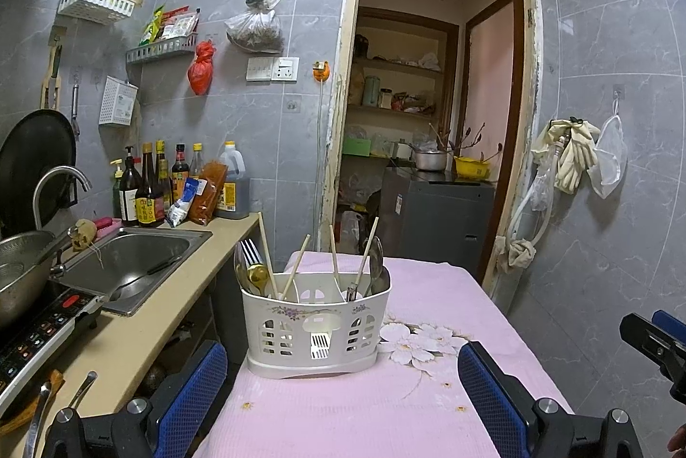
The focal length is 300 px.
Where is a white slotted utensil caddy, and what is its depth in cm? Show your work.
Location: (319, 334)
Endpoints: (246, 329), (382, 317)
Size in pixels = √((382 − 246)² + (329 − 317)²) = 137 px
Real size ≈ 17.5 cm
Depth = focal length × real size / size in pixels = 300 × 17.5 / 137 = 38.3 cm
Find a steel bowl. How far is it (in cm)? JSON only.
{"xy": [428, 161], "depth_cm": 159.1}
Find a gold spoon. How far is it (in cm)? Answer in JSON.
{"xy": [257, 274], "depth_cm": 36.7}
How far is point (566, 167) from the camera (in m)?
0.724
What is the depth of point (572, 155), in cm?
70.2
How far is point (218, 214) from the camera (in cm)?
91.2
